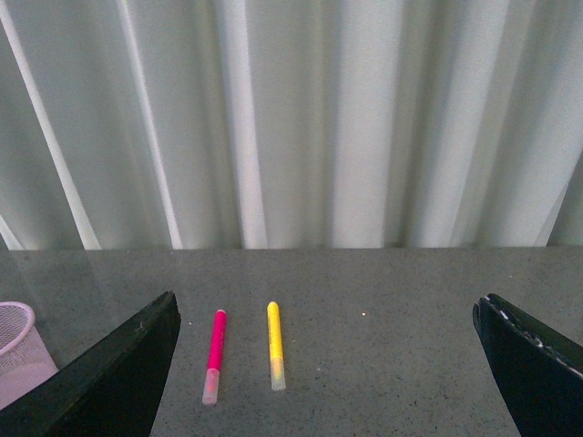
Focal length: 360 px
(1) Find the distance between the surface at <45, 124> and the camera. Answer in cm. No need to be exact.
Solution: 53 centimeters
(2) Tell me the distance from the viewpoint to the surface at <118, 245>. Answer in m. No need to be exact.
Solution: 0.68 meters
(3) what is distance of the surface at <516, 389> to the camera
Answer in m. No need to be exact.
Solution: 0.08 meters
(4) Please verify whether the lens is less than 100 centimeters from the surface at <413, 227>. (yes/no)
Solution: Yes
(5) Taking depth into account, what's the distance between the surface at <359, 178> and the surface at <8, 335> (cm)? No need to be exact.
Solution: 49 centimeters
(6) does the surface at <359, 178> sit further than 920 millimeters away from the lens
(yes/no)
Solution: No
